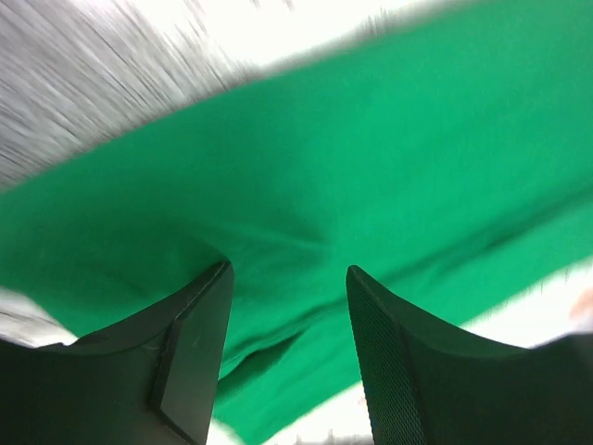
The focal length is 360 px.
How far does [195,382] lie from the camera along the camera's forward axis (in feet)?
0.317

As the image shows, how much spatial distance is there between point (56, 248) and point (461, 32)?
0.472 ft

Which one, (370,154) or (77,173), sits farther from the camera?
(370,154)

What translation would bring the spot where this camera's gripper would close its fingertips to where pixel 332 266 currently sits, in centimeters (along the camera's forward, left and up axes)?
(1.9, -2.1, -0.1)

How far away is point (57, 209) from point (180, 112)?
0.045 m

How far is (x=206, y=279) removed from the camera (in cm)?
12.1

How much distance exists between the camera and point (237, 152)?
11.2 cm

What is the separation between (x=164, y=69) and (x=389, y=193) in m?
0.096

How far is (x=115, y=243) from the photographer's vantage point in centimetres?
11.5

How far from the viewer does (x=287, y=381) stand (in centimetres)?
22.8

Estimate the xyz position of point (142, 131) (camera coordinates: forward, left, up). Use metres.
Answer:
(0.100, 0.041, 0.026)

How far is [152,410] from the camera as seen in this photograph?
6.9 cm

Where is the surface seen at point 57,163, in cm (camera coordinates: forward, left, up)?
(10.0, 6.4, 1.7)

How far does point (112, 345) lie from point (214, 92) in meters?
0.072

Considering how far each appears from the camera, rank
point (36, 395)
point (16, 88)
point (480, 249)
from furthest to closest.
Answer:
1. point (480, 249)
2. point (16, 88)
3. point (36, 395)

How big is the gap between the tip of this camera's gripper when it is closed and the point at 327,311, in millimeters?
58

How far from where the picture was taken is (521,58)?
13.0 centimetres

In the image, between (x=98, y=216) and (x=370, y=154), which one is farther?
(x=370, y=154)

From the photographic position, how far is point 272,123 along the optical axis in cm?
11.0

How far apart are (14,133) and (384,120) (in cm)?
11.0

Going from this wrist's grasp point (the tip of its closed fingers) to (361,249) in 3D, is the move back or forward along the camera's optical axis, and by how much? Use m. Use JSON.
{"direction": "forward", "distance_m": 0.019}

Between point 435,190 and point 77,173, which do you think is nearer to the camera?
point 77,173

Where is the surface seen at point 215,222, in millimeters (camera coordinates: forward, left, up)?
(127, 26, 1)

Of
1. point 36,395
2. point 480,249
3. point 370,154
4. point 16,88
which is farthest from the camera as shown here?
point 480,249

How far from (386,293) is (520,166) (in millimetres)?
116

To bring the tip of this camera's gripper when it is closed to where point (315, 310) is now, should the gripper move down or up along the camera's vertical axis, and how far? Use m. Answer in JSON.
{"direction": "down", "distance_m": 0.025}

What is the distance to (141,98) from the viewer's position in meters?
0.098
